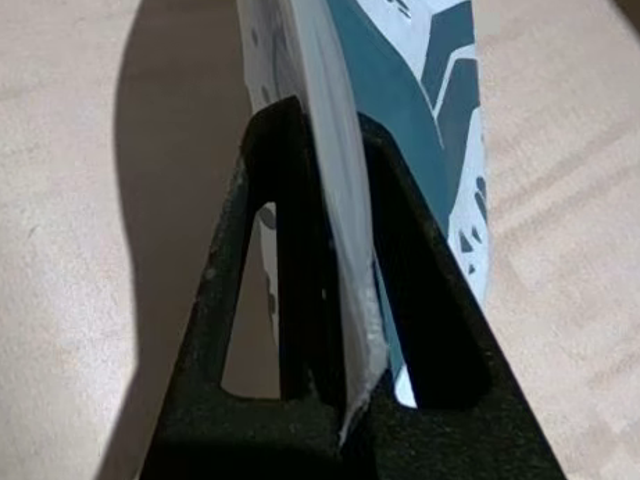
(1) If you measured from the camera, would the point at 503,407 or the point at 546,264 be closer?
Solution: the point at 503,407
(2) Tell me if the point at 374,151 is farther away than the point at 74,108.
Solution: no
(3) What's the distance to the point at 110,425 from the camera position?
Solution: ~0.179 m
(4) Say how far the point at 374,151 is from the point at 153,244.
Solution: ~0.099 m
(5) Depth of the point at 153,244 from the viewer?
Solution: ~0.197 m
